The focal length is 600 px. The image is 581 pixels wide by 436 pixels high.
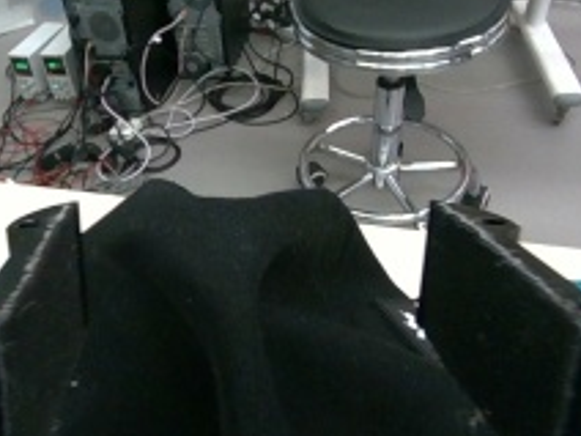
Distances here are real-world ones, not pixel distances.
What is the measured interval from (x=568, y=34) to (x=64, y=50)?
1413 millimetres

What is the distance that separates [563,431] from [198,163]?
1.39 metres

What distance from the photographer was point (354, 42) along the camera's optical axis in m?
0.88

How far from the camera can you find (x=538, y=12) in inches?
67.20

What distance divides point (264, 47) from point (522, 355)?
180.9cm

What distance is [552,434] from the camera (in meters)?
0.08

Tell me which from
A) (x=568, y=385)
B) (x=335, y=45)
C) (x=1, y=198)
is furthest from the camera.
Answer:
(x=335, y=45)

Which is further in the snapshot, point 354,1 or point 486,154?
point 486,154

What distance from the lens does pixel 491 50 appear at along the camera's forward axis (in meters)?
1.75

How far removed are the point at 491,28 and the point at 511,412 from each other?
906mm

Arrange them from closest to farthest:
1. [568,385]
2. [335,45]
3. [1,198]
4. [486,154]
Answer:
1. [568,385]
2. [1,198]
3. [335,45]
4. [486,154]

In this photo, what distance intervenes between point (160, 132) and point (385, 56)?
81.1cm

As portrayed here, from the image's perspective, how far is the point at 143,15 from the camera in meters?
1.47

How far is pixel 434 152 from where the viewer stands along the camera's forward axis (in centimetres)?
135.5

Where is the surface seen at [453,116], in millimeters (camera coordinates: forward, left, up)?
(1546, -389, 250)

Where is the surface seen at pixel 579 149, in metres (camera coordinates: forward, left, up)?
(1.438, -0.628, 0.153)

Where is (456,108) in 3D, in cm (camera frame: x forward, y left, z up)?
(157.1, -40.2, 27.4)

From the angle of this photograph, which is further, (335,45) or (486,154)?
(486,154)

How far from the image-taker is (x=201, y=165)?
1.43 m

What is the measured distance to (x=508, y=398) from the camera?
87mm

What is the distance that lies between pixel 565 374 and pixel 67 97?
1.73 m

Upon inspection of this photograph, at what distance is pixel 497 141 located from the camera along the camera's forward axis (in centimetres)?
147.0
